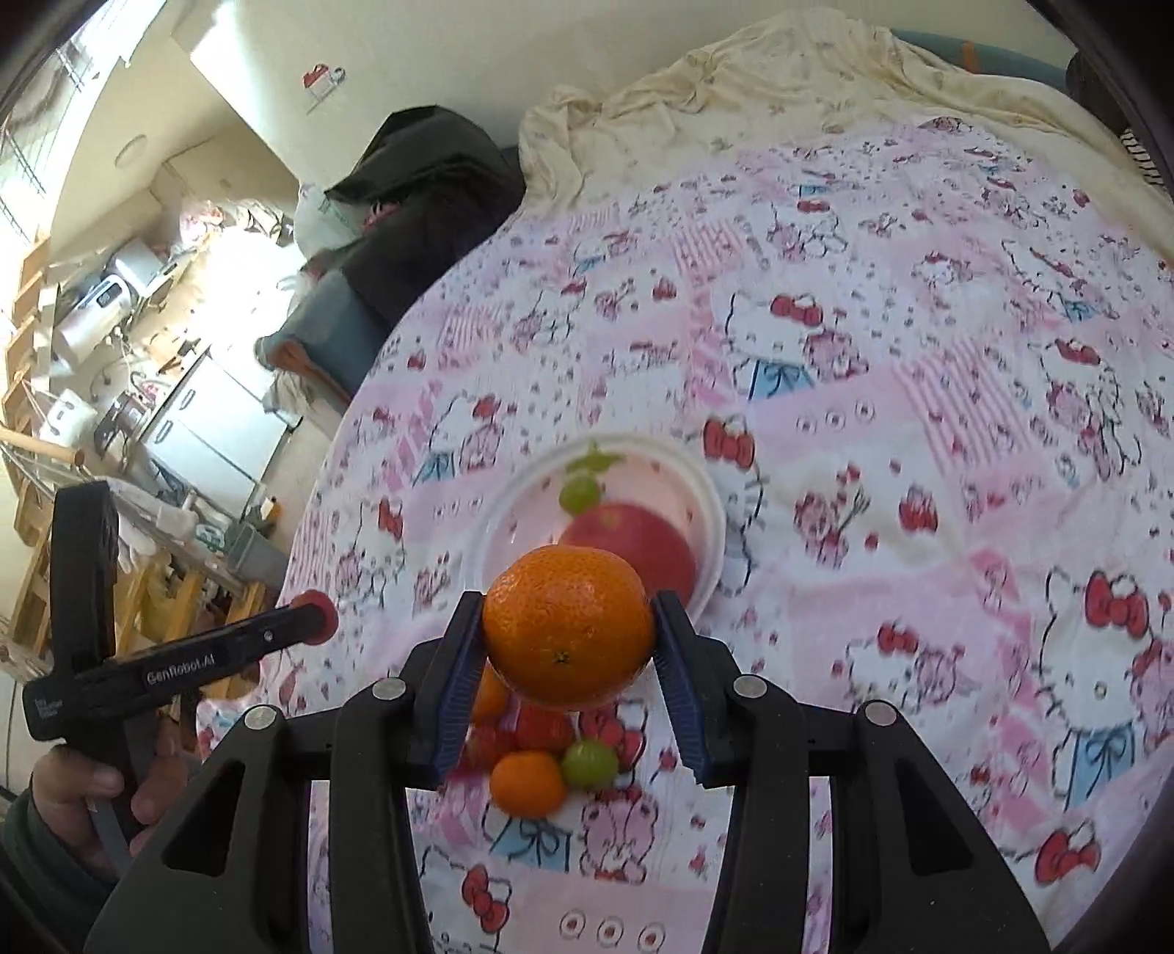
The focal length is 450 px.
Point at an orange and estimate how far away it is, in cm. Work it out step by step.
Pixel: (564, 617)
Endpoints: (486, 641), (651, 612)
Apparent size = √((651 - 486)² + (641 - 612)²) = 168 px
True size ≈ 4.0 cm
Distance from the camera = focal length × true size / apparent size = 450 × 4.0 / 168 = 10.7 cm
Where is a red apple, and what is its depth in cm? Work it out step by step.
Pixel: (629, 531)
Endpoints: (583, 513), (696, 581)
Apparent size = √((696 - 583)² + (581 - 513)²) = 132 px
True size ≈ 7.8 cm
Distance from the camera = focal length × true size / apparent size = 450 × 7.8 / 132 = 26.6 cm
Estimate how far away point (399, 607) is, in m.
0.383
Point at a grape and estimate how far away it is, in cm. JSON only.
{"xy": [580, 492], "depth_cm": 33.7}
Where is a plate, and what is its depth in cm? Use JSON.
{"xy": [658, 475], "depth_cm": 32.9}
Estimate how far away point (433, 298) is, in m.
0.606
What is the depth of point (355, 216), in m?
0.976
